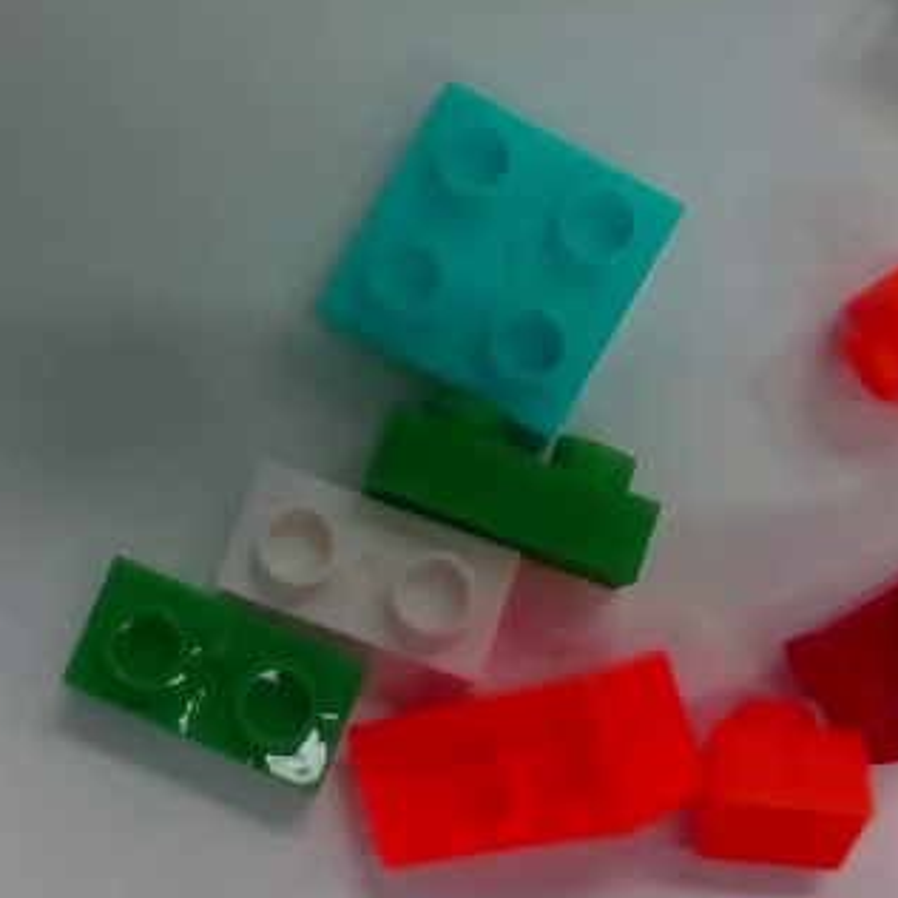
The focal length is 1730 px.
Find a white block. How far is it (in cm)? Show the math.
Position in the image: (370, 572)
Endpoints: (238, 523), (498, 621)
Size in the image = sqrt((498 - 238)**2 + (621 - 523)**2) = 278 px
Real size ~ 3.0 cm
Distance = focal length * real size / size in the image = 1730 * 3.0 / 278 = 18.7 cm
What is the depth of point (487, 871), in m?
0.19
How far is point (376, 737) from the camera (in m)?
0.19
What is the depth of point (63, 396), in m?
0.20
